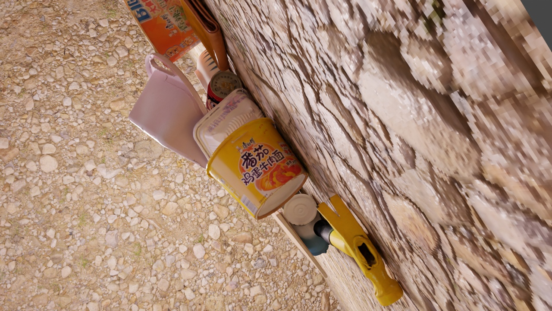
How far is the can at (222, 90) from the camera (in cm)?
78.1
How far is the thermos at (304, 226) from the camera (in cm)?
81.6
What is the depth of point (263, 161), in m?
0.571
